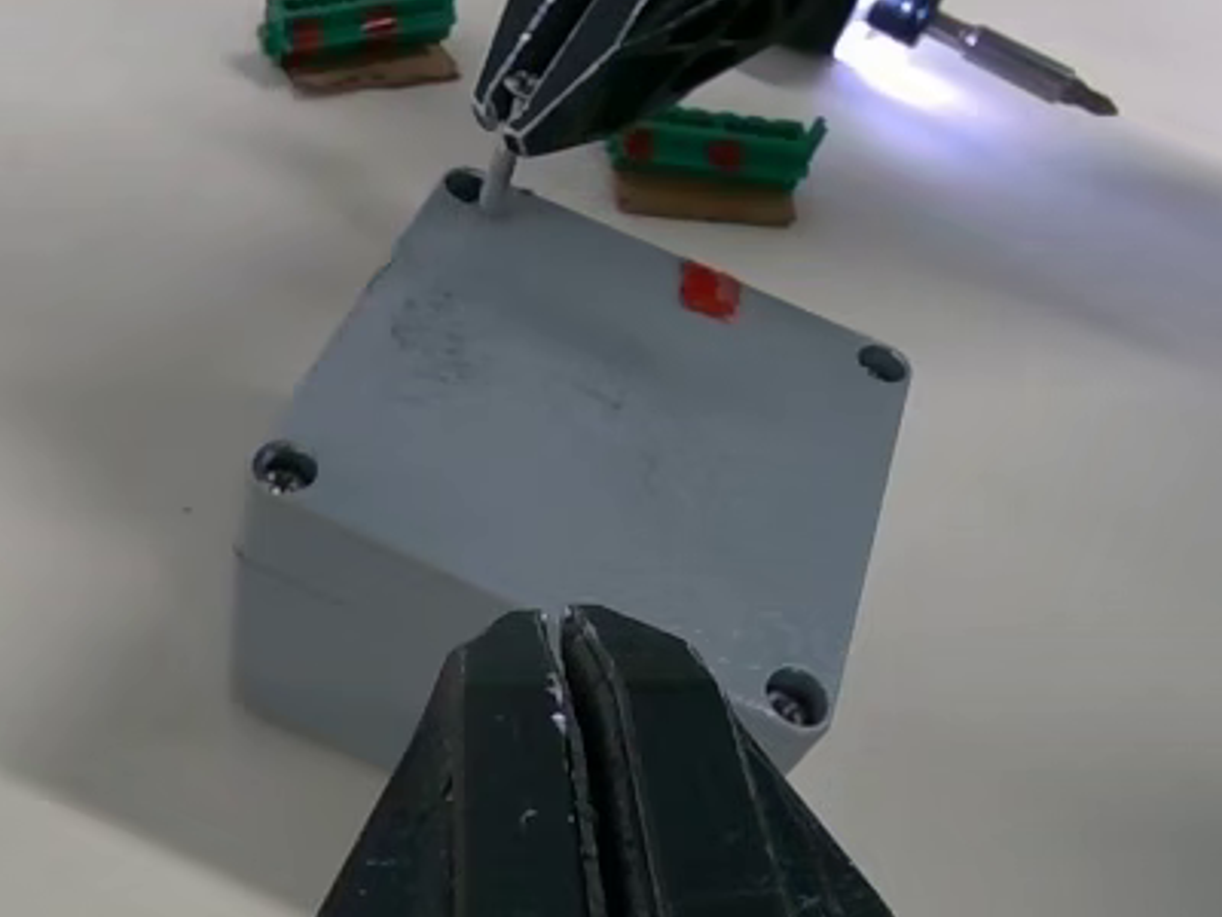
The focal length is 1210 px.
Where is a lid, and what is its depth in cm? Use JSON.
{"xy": [609, 386], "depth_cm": 15.4}
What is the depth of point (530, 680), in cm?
7.6
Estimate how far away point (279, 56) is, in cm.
26.2
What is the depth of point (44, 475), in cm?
18.8
